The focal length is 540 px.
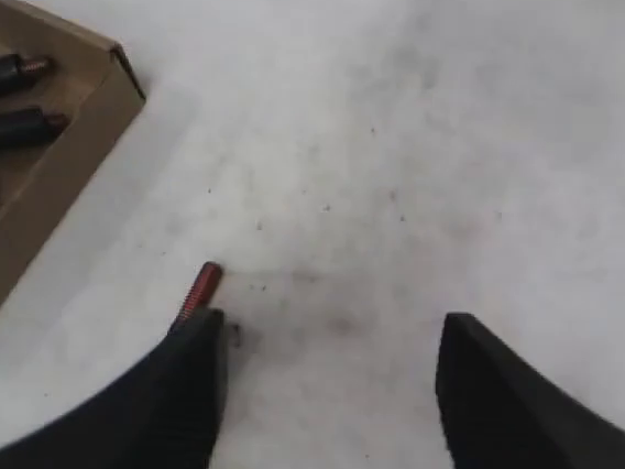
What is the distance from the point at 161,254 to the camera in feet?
0.821

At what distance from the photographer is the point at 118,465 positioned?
0.214ft

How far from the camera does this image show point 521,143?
25.4 centimetres

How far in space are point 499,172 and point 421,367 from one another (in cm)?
9.7

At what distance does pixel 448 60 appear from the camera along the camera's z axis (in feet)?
0.902

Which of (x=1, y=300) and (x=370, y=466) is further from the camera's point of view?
(x=1, y=300)

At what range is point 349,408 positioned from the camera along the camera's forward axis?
0.720ft

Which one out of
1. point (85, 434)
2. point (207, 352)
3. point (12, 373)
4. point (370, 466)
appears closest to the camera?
point (85, 434)

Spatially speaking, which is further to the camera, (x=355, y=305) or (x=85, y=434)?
(x=355, y=305)

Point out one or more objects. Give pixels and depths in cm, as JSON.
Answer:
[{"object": "bolt", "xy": [203, 285], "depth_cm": 23.5}]

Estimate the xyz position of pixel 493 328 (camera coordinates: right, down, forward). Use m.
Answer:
(0.074, 0.039, 0.225)

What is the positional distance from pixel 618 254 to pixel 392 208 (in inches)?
3.84

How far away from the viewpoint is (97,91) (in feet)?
0.803

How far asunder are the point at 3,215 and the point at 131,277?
0.056 metres

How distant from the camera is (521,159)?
25.1cm

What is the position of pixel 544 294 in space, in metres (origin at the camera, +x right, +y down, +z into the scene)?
(0.097, 0.025, 0.228)

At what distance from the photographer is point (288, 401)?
0.731ft

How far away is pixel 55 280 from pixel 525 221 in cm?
21.1
